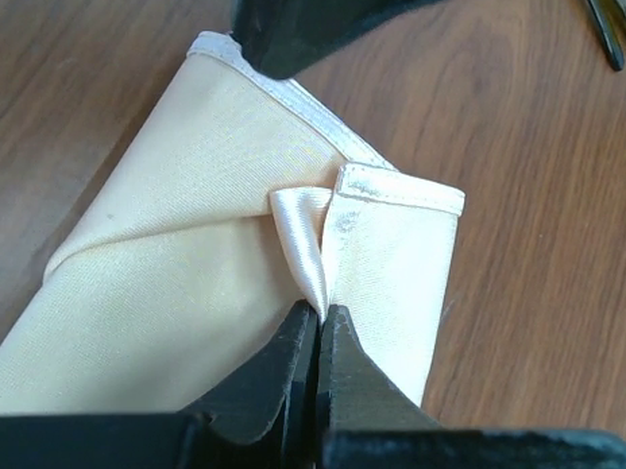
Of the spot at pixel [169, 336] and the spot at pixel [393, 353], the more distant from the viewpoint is the spot at pixel [393, 353].
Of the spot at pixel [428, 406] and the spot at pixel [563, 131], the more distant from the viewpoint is the spot at pixel [563, 131].
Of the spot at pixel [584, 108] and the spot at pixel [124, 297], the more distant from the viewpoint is the spot at pixel [584, 108].
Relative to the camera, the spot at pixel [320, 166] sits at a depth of 15.4 centimeters.
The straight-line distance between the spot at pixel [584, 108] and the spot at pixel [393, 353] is 16.2 centimeters.
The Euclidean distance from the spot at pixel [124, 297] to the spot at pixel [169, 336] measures 1.5 centimeters.
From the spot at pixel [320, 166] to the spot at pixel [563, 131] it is 13.9 centimeters.
